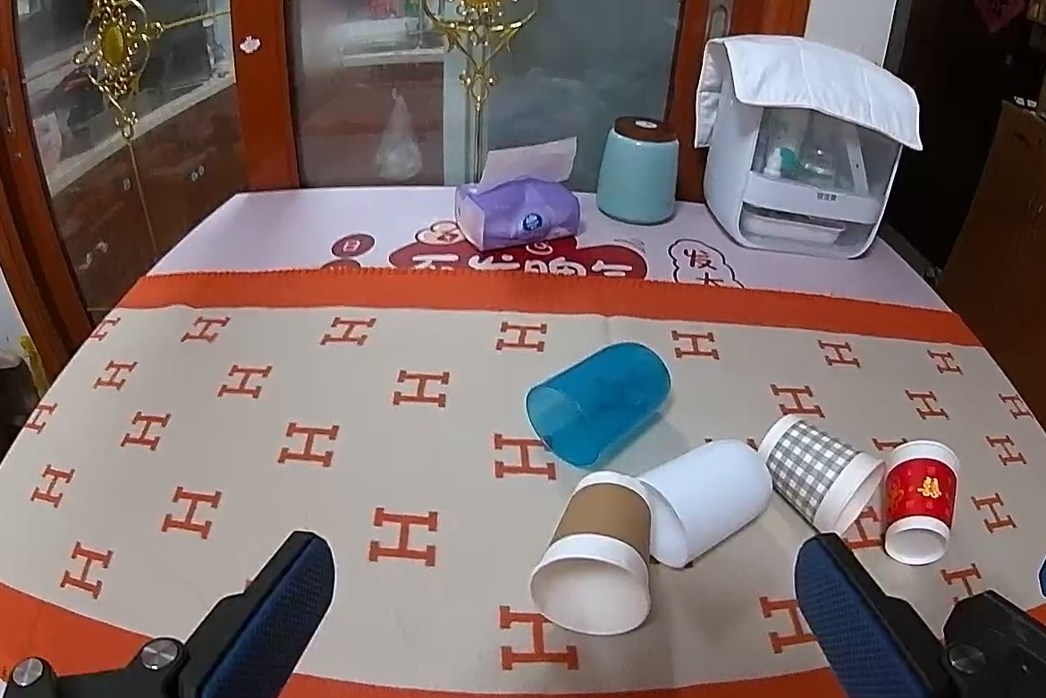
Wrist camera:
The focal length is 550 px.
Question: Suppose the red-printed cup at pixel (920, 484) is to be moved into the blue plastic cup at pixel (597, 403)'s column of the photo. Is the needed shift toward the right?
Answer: no

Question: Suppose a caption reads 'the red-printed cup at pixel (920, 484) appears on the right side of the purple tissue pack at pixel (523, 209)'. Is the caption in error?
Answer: no

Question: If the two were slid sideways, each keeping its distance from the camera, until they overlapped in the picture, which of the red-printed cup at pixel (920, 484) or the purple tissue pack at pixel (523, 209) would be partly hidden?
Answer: the purple tissue pack

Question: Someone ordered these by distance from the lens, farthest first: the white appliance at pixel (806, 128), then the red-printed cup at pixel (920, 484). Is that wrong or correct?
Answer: correct

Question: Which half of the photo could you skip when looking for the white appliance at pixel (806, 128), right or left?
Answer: left

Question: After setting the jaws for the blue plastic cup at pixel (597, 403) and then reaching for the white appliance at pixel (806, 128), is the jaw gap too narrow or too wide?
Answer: too narrow

